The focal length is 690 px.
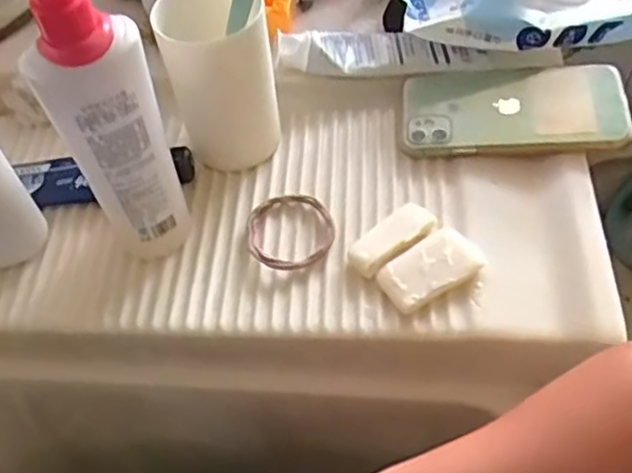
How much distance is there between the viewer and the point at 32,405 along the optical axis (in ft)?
1.55

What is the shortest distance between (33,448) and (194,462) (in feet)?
0.40

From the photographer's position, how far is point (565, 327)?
397mm

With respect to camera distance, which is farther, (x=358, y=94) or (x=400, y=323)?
(x=358, y=94)

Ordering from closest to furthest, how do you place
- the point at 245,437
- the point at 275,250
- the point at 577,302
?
the point at 577,302, the point at 275,250, the point at 245,437

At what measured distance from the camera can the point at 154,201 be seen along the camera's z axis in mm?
406

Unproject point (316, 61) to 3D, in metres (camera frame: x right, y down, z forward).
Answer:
(0.001, -0.131, 0.514)

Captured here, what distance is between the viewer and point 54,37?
315 mm

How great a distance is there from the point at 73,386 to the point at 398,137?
11.13 inches

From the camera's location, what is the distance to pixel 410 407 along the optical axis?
1.476 ft

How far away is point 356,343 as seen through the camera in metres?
0.41

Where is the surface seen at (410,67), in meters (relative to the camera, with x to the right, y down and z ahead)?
(0.071, -0.127, 0.519)

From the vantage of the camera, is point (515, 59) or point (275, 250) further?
point (515, 59)

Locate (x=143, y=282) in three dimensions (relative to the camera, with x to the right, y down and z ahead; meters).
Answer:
(-0.110, 0.029, 0.438)

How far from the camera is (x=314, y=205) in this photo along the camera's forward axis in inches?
18.10

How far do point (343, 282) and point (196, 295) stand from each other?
3.63 inches

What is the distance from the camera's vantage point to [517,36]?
19.89 inches

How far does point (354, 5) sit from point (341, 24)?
0.066 ft

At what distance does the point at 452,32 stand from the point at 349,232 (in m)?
0.17

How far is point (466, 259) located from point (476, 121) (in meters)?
0.11

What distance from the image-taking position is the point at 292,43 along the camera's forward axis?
51.2cm

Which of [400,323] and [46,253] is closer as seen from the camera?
[400,323]

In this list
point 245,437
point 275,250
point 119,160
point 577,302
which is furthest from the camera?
point 245,437
